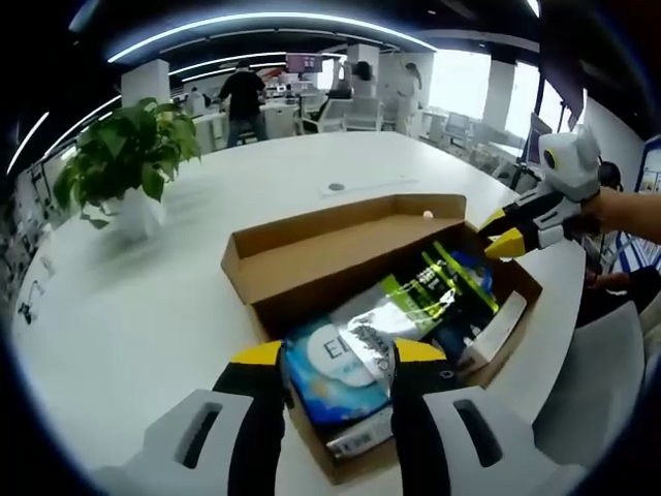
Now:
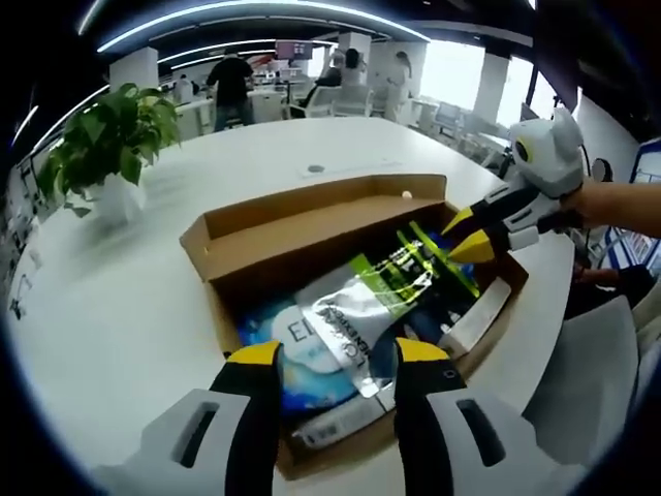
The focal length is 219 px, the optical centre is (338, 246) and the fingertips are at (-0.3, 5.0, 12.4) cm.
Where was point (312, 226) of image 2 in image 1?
[341, 247]
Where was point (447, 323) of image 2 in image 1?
[469, 337]
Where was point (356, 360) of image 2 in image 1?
[388, 372]
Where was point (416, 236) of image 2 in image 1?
[440, 255]
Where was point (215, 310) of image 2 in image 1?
[257, 331]
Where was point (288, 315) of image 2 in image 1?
[324, 334]
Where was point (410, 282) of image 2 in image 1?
[436, 300]
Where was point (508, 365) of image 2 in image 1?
[524, 373]
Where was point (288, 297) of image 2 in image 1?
[323, 316]
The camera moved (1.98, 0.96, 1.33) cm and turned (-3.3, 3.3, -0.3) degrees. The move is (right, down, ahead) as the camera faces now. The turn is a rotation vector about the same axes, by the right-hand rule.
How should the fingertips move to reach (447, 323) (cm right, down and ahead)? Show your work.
Match in image 1: (469, 337)
Lens distortion: too large to triangulate
Depth by eye ≈ 18.2 cm
Right of the camera ≈ 10.5 cm
Down from the camera ≈ 7.5 cm
Offset = (right, down, depth) - fingertips = (10.5, 7.5, 18.2) - (-0.3, 5.0, 12.4) = (10.8, 2.5, 5.8) cm
Between the fingers? no
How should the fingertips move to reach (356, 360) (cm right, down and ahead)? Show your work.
Match in image 1: (388, 372)
Lens distortion: too large to triangulate
Depth by eye ≈ 16.5 cm
Right of the camera ≈ 1.5 cm
Down from the camera ≈ 9.5 cm
Offset = (right, down, depth) - fingertips = (1.5, 9.5, 16.5) - (-0.3, 5.0, 12.4) = (1.8, 4.5, 4.1) cm
Between the fingers? no
